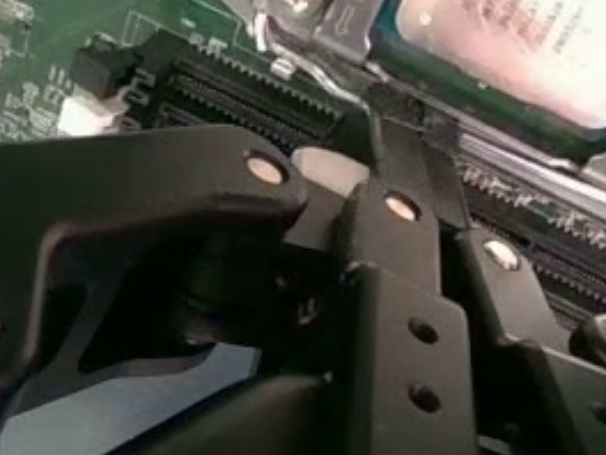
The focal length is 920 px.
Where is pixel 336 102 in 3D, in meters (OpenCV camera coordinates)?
(0.006, -0.022, 0.160)

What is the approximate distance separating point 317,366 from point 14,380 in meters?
0.034

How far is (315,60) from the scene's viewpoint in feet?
0.505

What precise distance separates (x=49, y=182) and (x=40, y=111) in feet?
0.322

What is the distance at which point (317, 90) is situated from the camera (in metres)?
0.160

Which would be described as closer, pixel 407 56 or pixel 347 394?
pixel 347 394

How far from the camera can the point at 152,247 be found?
0.096 meters

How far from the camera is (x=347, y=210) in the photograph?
0.117m

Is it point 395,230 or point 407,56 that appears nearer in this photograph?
point 395,230

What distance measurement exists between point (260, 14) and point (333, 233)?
52mm

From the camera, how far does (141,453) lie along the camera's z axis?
73 mm

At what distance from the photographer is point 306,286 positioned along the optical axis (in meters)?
0.113

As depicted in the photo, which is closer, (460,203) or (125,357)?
(125,357)

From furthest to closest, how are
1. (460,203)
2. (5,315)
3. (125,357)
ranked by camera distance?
(460,203), (125,357), (5,315)

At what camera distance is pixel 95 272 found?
91 millimetres

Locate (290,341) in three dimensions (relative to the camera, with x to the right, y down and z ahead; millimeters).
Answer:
(-1, 13, 108)

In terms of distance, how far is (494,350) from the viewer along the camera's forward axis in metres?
0.105

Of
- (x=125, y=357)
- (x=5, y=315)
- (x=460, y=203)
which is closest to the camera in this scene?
(x=5, y=315)

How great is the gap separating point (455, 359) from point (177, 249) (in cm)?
3.4

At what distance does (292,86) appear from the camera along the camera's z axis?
0.162 meters

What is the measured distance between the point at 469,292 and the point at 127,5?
3.34 inches

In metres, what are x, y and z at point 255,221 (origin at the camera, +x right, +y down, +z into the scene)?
(-0.005, -0.001, 0.104)
